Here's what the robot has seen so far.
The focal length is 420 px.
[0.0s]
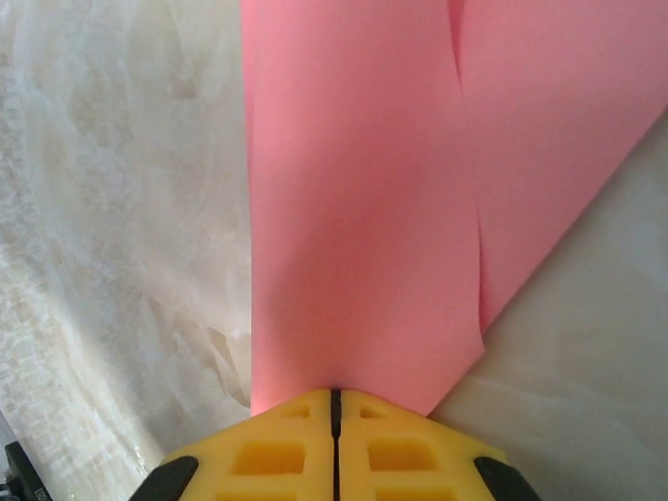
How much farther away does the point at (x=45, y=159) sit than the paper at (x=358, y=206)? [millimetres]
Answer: Approximately 109 millimetres
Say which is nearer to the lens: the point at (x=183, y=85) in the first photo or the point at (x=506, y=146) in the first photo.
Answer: The point at (x=506, y=146) in the first photo
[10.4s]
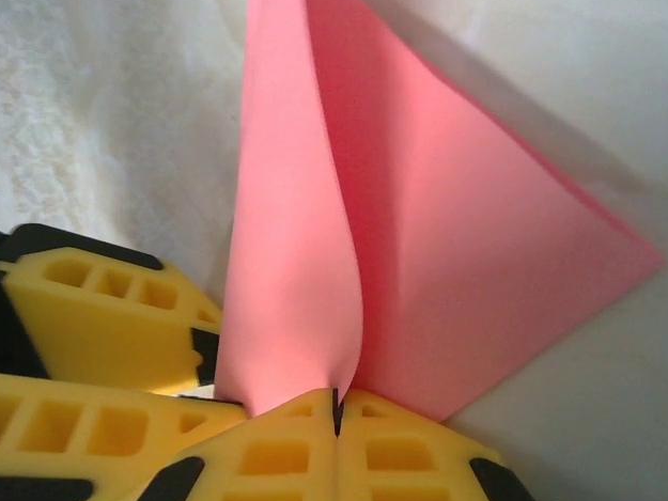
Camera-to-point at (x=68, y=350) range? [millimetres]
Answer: Approximately 115 millimetres
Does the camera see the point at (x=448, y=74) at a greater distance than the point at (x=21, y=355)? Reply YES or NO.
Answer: NO
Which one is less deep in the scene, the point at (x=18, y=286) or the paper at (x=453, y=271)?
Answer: The paper at (x=453, y=271)
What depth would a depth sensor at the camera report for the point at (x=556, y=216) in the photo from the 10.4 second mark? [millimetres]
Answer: Approximately 56 millimetres
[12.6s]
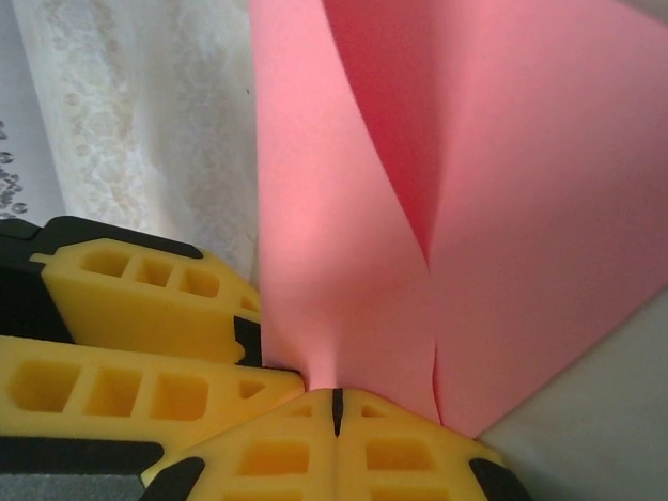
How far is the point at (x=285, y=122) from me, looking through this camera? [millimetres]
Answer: Approximately 77 millimetres
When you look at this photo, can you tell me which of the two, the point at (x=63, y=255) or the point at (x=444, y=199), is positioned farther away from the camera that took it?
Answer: The point at (x=63, y=255)
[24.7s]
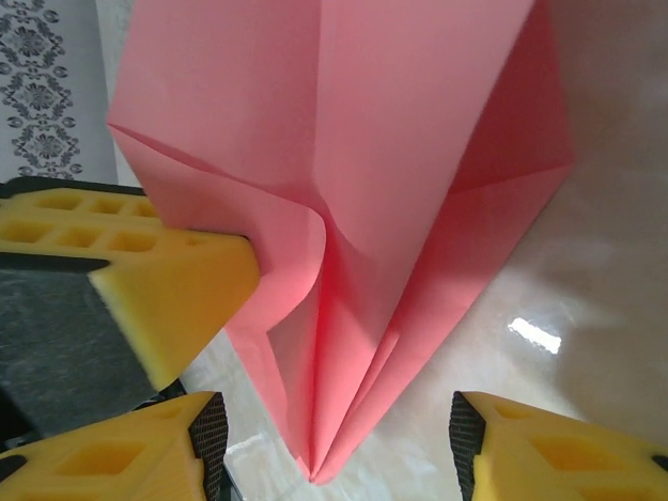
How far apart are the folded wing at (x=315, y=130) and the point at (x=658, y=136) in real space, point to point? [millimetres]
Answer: Approximately 69 millimetres
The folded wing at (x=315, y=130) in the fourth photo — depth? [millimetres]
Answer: Approximately 103 millimetres
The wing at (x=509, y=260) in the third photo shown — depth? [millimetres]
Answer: Approximately 55 millimetres
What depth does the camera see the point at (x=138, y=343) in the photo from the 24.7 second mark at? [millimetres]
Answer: Approximately 95 millimetres
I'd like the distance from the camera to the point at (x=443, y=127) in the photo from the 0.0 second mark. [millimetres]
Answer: Approximately 66 millimetres
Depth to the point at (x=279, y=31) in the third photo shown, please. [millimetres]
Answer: Approximately 72 millimetres
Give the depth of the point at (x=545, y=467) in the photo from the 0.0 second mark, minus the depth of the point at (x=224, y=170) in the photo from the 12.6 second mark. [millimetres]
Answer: -53 millimetres
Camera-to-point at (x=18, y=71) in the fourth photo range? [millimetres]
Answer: Approximately 488 millimetres
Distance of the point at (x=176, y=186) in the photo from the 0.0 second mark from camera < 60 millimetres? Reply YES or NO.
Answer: NO
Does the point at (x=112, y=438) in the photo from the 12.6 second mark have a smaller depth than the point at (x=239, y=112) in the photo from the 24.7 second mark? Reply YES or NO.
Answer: YES
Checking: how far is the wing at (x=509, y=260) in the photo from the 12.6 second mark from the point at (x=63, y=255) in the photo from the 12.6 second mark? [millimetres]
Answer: Approximately 100 millimetres
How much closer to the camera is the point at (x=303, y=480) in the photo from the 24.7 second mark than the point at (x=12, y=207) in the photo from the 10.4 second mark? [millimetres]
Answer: 133 millimetres
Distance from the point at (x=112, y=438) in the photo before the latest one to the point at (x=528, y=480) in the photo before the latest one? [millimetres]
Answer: Approximately 68 millimetres
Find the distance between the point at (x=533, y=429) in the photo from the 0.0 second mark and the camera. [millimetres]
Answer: Approximately 67 millimetres
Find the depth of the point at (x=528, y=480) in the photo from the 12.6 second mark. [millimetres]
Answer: Approximately 63 millimetres
